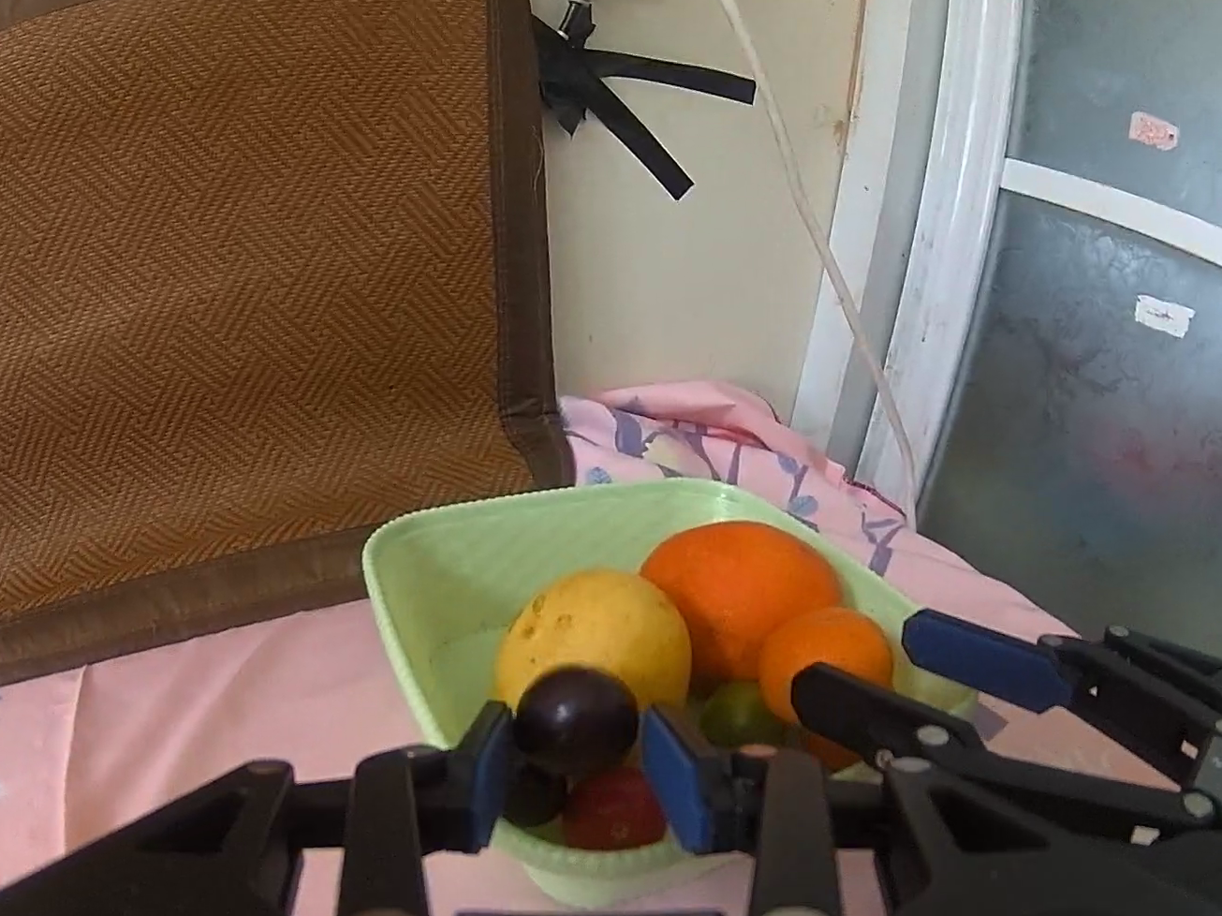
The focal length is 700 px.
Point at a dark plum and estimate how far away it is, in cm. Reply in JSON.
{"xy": [578, 721], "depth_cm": 14.2}
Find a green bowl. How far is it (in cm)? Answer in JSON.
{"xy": [479, 522], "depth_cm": 27.2}
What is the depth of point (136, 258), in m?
0.248
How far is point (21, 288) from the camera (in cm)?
22.2
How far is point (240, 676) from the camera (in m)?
0.244
